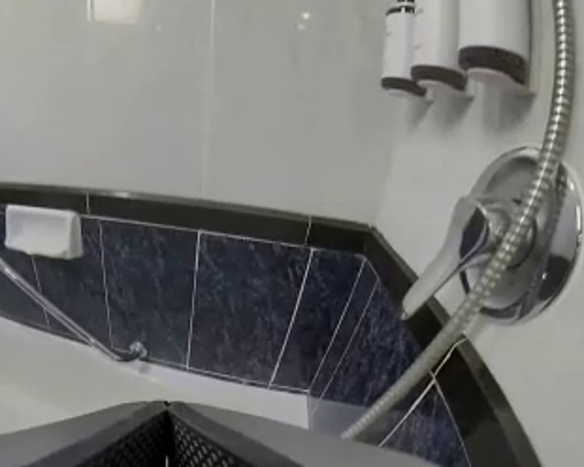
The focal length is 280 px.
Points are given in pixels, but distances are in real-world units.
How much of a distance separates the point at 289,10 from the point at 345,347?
2.056 ft

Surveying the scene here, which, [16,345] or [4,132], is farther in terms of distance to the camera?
[16,345]

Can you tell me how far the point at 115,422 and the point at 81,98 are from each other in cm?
59.5

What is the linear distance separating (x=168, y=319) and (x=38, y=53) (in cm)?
68.1

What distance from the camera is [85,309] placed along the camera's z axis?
0.60 meters

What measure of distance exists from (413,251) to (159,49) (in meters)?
0.52

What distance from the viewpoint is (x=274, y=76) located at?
46.8 centimetres

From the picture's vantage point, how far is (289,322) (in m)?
0.65

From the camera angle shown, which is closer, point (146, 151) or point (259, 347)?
point (146, 151)

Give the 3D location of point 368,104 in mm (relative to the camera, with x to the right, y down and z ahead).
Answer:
(140, -217, 502)

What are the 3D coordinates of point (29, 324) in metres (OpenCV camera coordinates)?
(-0.807, 0.295, 0.608)

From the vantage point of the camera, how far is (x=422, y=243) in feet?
1.35

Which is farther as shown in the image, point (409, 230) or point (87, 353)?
point (87, 353)

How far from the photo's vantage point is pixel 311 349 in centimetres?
68.7

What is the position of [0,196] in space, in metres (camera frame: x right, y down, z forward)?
(-0.697, -0.115, 0.455)

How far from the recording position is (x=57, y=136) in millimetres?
440

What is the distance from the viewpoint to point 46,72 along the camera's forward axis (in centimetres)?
39.0

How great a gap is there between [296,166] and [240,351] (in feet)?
1.50

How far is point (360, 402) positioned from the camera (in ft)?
1.52

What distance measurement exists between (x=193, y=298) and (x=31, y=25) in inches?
27.94

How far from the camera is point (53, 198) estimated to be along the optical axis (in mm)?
480
